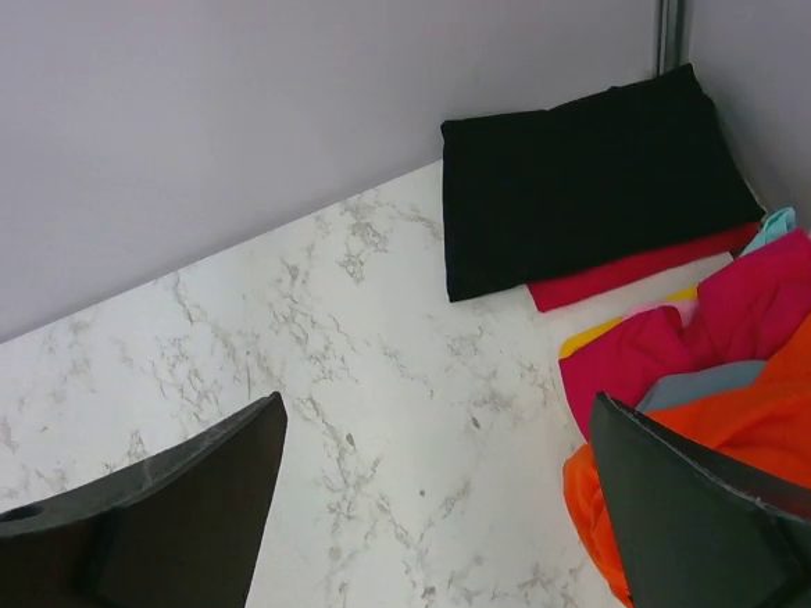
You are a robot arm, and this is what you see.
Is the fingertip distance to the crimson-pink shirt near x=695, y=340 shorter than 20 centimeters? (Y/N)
N
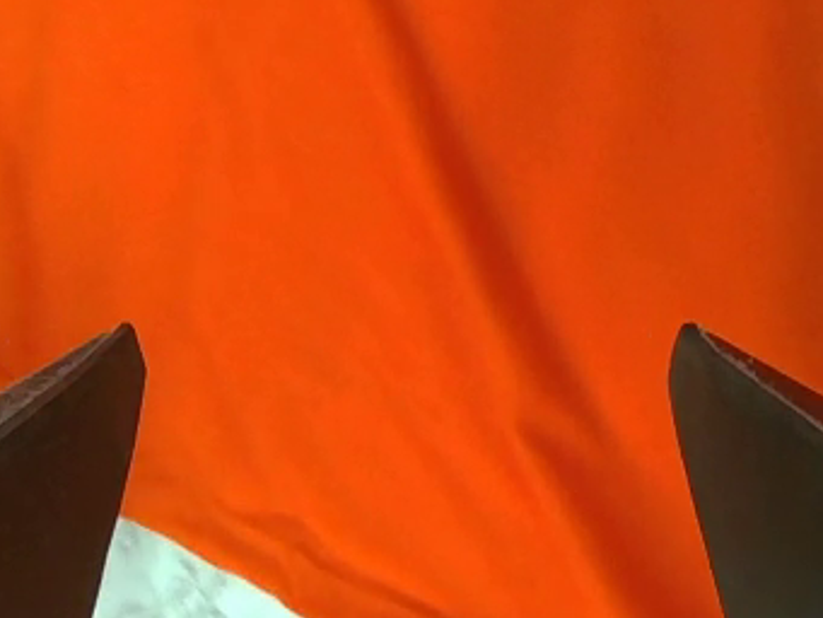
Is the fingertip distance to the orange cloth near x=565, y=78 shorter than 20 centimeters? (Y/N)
Y
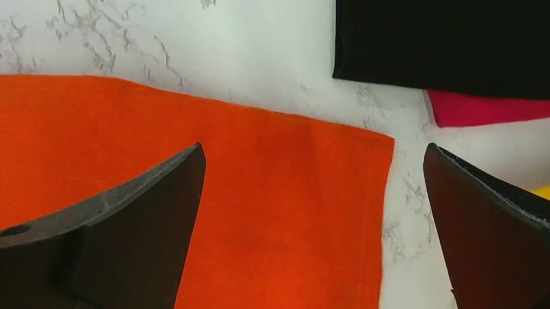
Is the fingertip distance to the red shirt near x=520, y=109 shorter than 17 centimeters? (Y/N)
N
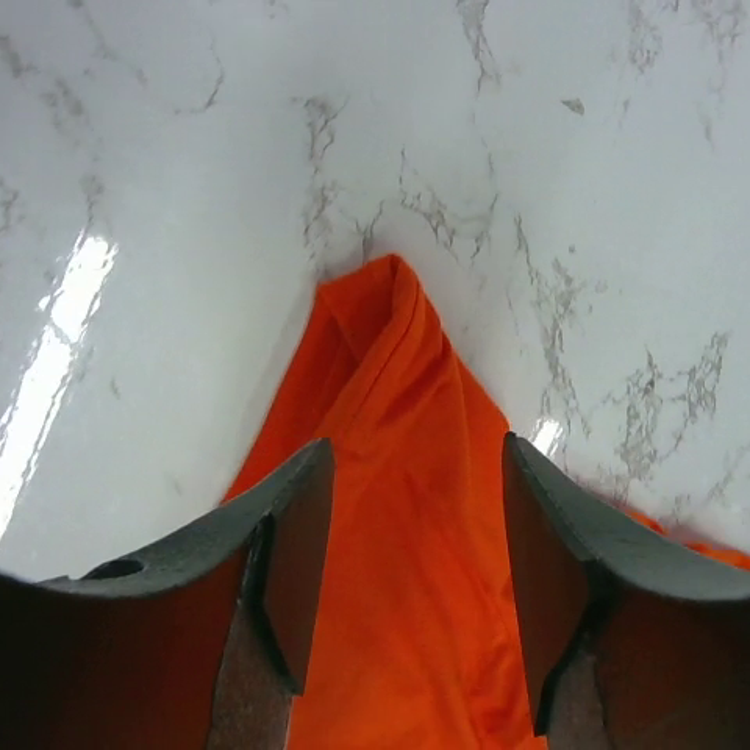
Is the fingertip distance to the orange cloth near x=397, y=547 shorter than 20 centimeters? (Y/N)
Y
